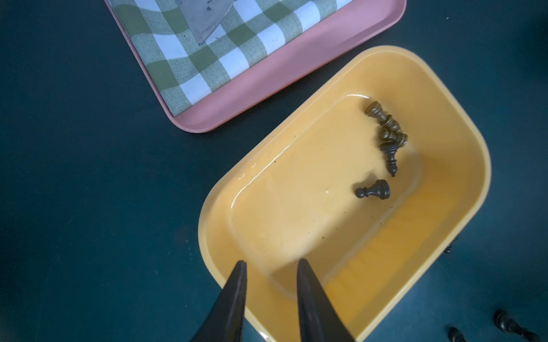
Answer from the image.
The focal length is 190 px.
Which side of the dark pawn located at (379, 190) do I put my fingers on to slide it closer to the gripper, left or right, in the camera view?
right
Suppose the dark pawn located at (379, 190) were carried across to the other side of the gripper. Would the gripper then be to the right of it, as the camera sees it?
yes
